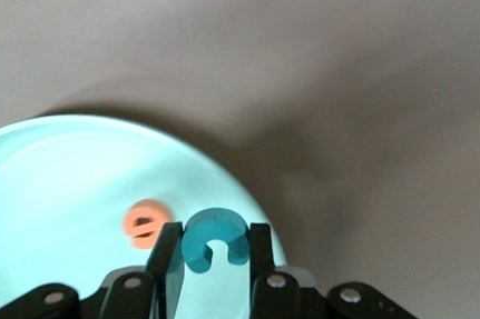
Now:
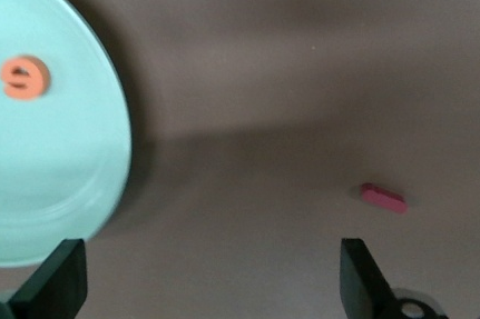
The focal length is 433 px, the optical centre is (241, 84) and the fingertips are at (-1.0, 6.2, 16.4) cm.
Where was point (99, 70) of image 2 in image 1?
[218, 189]
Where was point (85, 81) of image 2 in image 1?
[208, 207]
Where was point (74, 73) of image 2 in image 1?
[192, 202]
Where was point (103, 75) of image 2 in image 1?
[222, 192]
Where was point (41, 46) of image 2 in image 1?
[152, 186]
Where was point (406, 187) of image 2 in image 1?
out of view
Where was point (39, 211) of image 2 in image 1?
out of view
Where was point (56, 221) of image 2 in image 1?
out of view
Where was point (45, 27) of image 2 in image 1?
[151, 167]
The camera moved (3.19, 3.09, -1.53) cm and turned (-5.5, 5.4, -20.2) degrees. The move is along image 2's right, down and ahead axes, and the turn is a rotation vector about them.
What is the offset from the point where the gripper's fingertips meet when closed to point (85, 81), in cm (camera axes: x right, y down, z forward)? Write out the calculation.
In image 1: (208, 207)
Lens distortion: small
Corrected for the turn = (208, 207) rotated by (5.5, -5.4, 20.2) degrees = (135, 140)
Shift in y = 140 - 81 = 59 px
Pixels from centre = 140 - 84 = 56 px
Depth = (focal length * move down - pixels from centre * move ahead) / shift = (433 * 3.09 - 56 * (-1.53)) / 59 = (1337.97 - (-85.68)) / 59 = 1423.65 / 59 = 24.1 cm
Right of the camera = (x - centre x) * depth / focal length = (85 - 241) * 24.1 / 433 = -8.7 cm
Down from the camera = (y - centre y) * depth / focal length = (81 - 84) * 24.1 / 433 = -0.2 cm
Offset = (right, down, depth) - fingertips = (-8.7, -0.2, 24.1) - (-1.0, 6.2, 16.4) = (-7.7, -6.4, 7.7) cm
Would the fingertips close on that exact spot? no
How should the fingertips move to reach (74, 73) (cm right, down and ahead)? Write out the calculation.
In image 1: (192, 202)
Lens distortion: small
Corrected for the turn = (192, 202) rotated by (5.5, -5.4, 20.2) degrees = (121, 130)
Shift in y = 130 - 73 = 57 px
Pixels from centre = 130 - 84 = 46 px
Depth = (focal length * move down - pixels from centre * move ahead) / shift = (433 * 3.09 - 46 * (-1.53)) / 57 = (1337.97 - (-70.38)) / 57 = 1408.35 / 57 = 24.7 cm
Right of the camera = (x - centre x) * depth / focal length = (74 - 241) * 24.7 / 433 = -9.5 cm
Down from the camera = (y - centre y) * depth / focal length = (73 - 84) * 24.7 / 433 = -0.6 cm
Offset = (right, down, depth) - fingertips = (-9.5, -0.6, 24.7) - (-1.0, 6.2, 16.4) = (-8.5, -6.8, 8.3) cm
Would the fingertips close on that exact spot? no
